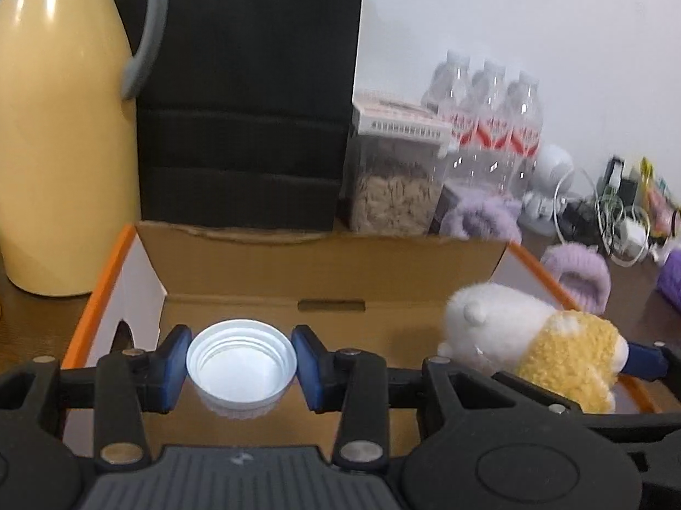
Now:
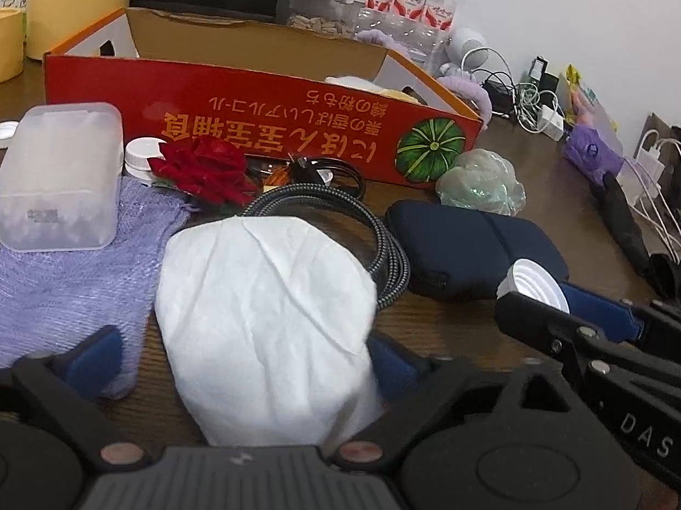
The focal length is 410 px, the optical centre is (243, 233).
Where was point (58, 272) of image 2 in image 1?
out of view
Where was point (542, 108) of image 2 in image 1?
[625, 223]
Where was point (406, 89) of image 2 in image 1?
hidden
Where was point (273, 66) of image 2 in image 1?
[361, 290]
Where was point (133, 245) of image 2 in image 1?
out of view
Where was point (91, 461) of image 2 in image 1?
on the gripper
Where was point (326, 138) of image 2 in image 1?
out of view
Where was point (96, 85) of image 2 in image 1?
out of view
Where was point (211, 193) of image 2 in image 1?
out of view
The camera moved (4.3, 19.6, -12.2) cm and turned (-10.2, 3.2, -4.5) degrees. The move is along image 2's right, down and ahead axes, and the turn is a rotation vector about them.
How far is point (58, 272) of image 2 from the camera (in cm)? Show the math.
Match in image 1: out of view, so can't triangulate
Depth ≈ 17.6 cm
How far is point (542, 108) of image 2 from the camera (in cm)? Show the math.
Match in image 1: (625, 223)
Lens distortion: too large to triangulate
Depth ≈ 62.1 cm
